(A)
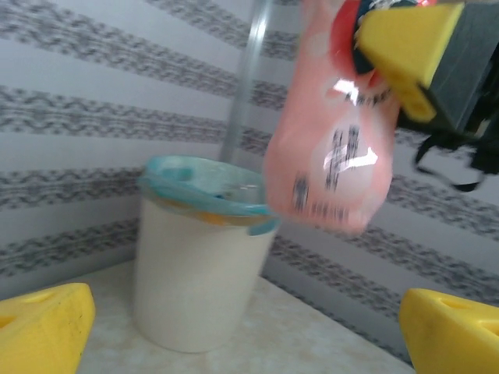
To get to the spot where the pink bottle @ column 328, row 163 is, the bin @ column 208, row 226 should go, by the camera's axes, 9.2 cm right, 6.6 cm up and 30.0 cm back.
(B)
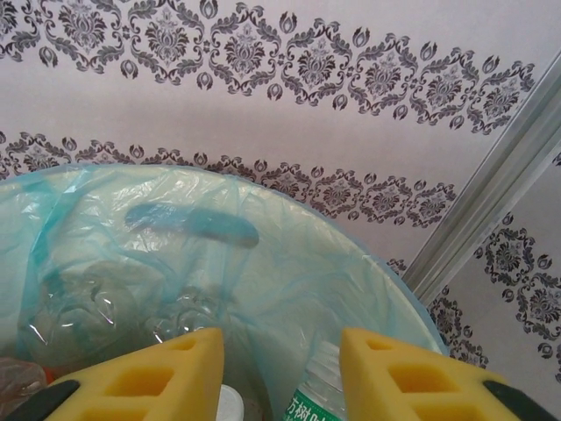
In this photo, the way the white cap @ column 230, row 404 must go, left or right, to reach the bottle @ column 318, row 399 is right.
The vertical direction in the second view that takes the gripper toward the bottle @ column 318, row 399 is down.
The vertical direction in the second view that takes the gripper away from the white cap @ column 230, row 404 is up.
